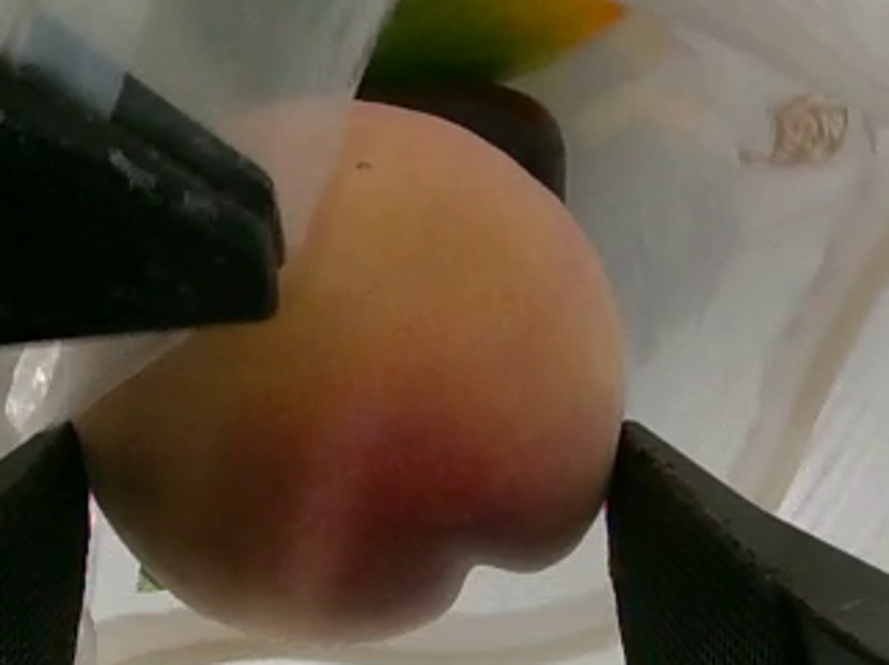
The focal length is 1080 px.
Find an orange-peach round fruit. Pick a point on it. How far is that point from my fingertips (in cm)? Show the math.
Where the fingertips would meet: at (343, 507), depth ≈ 14.9 cm
Orange-peach round fruit: at (368, 382), depth ≈ 12.0 cm
Ahead = object depth - fingertip depth = 12.0 - 14.9 = -2.9 cm
Right of the fingertips ≈ 0.3 cm
Down from the fingertips ≈ -1.7 cm
Straight-line distance = √(ahead² + right² + down²) = √((-2.9)² + 0.3² + (-1.7)²) = 3.4 cm
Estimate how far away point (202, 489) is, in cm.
12.4
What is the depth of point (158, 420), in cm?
12.5
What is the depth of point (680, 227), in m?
0.27
